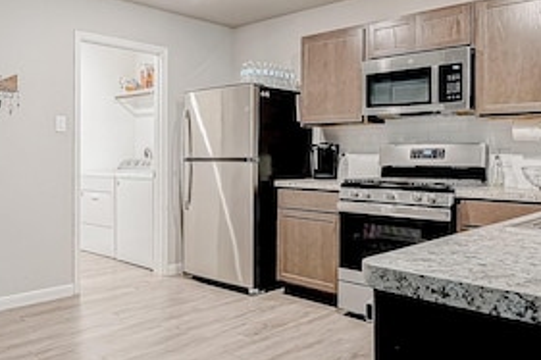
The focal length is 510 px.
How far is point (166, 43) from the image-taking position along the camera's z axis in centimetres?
454

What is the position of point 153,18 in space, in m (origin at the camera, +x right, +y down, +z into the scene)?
(-1.08, -1.47, 4.41)

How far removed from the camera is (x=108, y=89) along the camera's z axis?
5934 mm

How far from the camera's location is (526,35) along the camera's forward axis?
319cm

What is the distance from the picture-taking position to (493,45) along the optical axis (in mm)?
3304

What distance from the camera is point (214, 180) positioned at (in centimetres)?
436

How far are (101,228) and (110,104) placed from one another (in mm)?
1549

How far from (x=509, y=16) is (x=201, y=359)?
2.72 m

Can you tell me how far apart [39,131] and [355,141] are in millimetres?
2554

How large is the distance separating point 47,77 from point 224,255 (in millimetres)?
2011

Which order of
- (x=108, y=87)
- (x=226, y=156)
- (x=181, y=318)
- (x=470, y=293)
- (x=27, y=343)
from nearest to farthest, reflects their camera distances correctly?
(x=470, y=293)
(x=27, y=343)
(x=181, y=318)
(x=226, y=156)
(x=108, y=87)

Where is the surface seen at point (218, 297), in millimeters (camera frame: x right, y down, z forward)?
(-438, 908, 4035)

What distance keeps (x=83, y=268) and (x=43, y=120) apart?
5.81ft

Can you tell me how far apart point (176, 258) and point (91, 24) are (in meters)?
2.24

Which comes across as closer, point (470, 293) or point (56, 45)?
point (470, 293)

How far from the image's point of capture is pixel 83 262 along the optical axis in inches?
201

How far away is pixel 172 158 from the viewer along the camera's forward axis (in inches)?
184

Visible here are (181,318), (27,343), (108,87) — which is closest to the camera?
(27,343)

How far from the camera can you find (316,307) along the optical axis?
385cm

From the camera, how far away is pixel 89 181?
549cm

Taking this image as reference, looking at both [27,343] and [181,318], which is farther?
[181,318]

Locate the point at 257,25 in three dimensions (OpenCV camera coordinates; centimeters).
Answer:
(-17, -157, 507)

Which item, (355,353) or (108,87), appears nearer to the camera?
(355,353)
